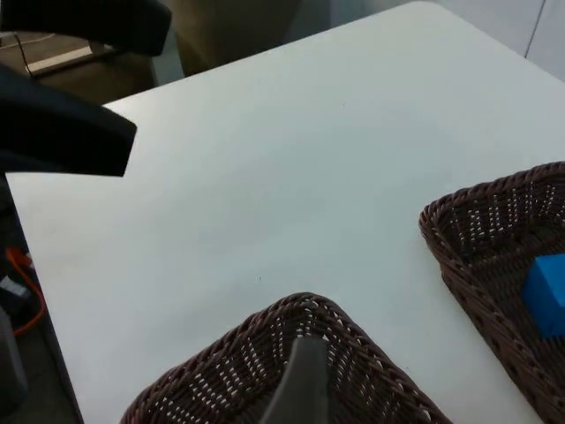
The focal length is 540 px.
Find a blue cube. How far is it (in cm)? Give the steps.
Location: (544, 289)
Edges: (543, 256), (543, 336)
Size in the image = 336 - 256 = 80 px
Actual size ~ 6.8 cm
Distance = focal length * actual size / size in the image = 540 * 6.8 / 80 = 45.9 cm
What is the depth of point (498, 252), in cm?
52.5
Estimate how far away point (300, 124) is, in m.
0.687
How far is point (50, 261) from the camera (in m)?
0.554
